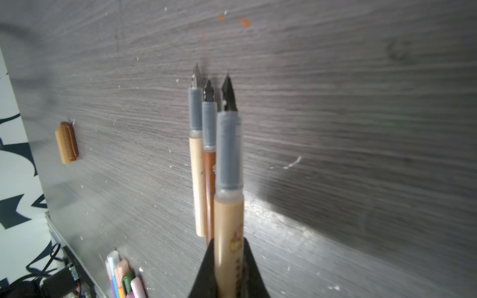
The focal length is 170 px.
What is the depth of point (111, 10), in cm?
16.3
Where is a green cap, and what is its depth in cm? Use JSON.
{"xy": [130, 276], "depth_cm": 26.1}
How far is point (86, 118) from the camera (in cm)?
24.7
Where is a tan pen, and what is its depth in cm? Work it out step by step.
Location: (196, 92)
Endpoints: (195, 65), (197, 235)
Apparent span = sqrt((197 - 195)^2 + (235 - 65)^2) = 170 px
Physical span ≈ 12.6 cm
Depth = focal length * physical span / apparent span = 170 * 12.6 / 170 = 12.6 cm
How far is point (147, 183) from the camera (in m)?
0.189
